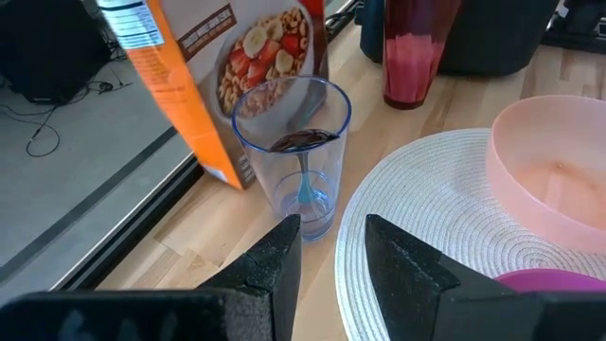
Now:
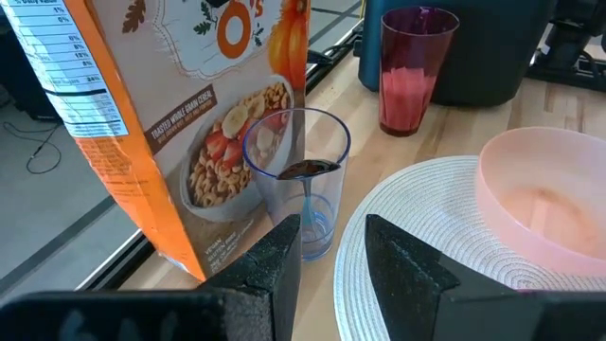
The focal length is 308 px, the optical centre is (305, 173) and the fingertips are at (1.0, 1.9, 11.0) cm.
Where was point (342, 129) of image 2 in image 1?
[343, 99]
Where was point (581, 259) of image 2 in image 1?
[599, 235]
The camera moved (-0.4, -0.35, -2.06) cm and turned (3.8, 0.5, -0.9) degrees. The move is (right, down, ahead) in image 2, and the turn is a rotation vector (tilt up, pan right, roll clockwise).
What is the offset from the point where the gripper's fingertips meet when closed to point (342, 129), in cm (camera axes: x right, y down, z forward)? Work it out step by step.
Same point in image 1: (343, 99)
Lens distortion: small
With the camera's turn undone = (343, 99) rotated by (-3.8, -0.5, 0.9) degrees = (341, 121)
Shift in y = 121 - 129 = -8 px, too small to triangulate
Estimated depth: about 25.5 cm
Right of the camera = (x - centre x) * depth / focal length = (342 - 305) * 25.5 / 308 = 3.1 cm
Down from the camera = (y - centre y) * depth / focal length = (129 - 173) * 25.5 / 308 = -3.6 cm
Offset = (right, down, depth) - fingertips = (3.1, -3.6, 25.5) - (1.0, 1.9, 11.0) = (2.1, -5.5, 14.5) cm
Between the fingers? no
